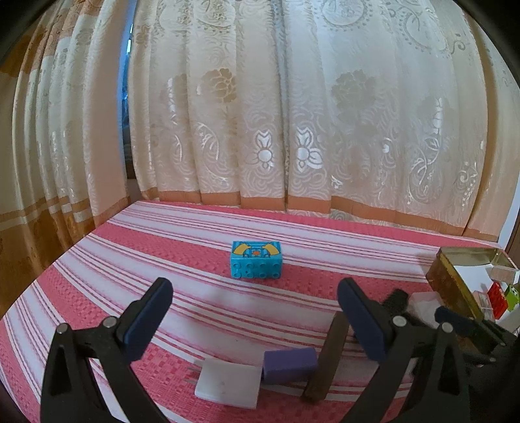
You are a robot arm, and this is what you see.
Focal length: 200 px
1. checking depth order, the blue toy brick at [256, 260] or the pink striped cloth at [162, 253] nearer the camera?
the blue toy brick
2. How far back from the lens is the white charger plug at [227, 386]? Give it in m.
0.110 m
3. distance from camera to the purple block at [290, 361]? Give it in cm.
11.6 cm
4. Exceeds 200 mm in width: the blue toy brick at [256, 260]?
no
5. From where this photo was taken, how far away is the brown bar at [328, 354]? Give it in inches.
5.1 in
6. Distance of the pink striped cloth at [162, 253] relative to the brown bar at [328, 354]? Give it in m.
0.265 m
